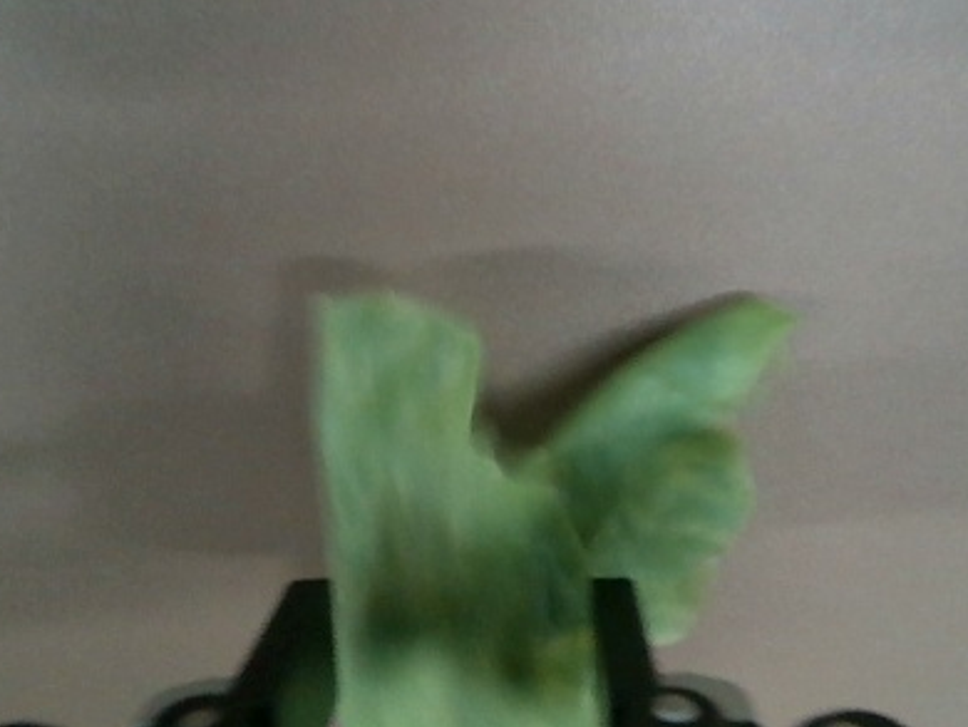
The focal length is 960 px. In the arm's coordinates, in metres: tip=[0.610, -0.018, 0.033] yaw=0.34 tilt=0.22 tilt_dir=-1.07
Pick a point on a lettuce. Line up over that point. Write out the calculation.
Lettuce: at (492, 544)
Going straight down, the gripper lands at: (461, 623)
Error right in the image: about 0.006 m
Error up in the image: about 0.017 m
Image right, in the arm's axes = (cos(yaw), sin(yaw)) = (cos(0.34), sin(0.34)) = (0.943, 0.333)
Image up, in the arm's axes = (-sin(yaw), cos(yaw)) = (-0.333, 0.943)
Move = error right * image right + error up * image up = 0.006 * (0.943, 0.333) + 0.017 * (-0.333, 0.943) = (0.000, 0.018) m
Goal = tip + move = (0.610, -0.018) + (0.000, 0.018) = (0.610, 0.000) m
Distance to move = sqrt(0.000^2 + 0.018^2) = 0.018 m
Already lined up (within 0.02 m)? 0.018 < 0.02, so yes
